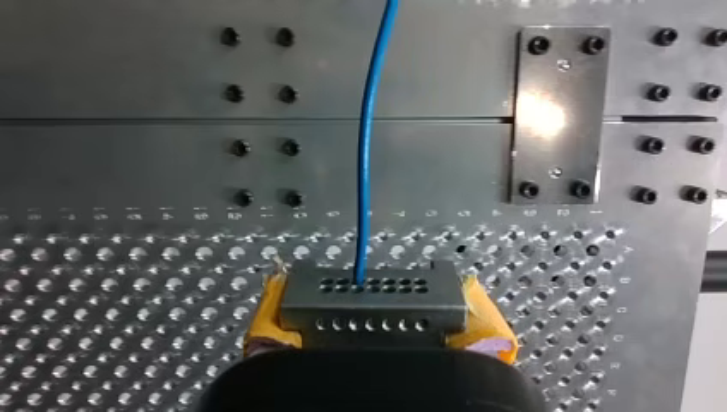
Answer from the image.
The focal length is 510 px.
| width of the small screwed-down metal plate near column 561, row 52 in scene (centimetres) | 5.0 |
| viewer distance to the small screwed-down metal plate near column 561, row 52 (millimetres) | 289 |
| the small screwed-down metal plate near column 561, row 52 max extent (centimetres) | 9.9 |
